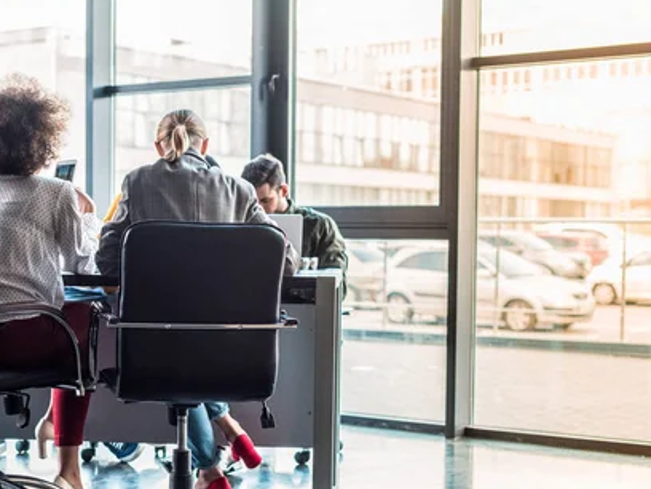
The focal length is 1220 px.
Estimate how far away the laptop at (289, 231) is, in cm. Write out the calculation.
Endpoints: (271, 214), (301, 256)
Physical size ≈ 16.4 cm
Apparent size = √((301 − 271)² + (256 − 214)²) = 52 px
Distance from the camera = focal length × physical size / apparent size = 1220 × 16.4 / 52 = 384.8 cm
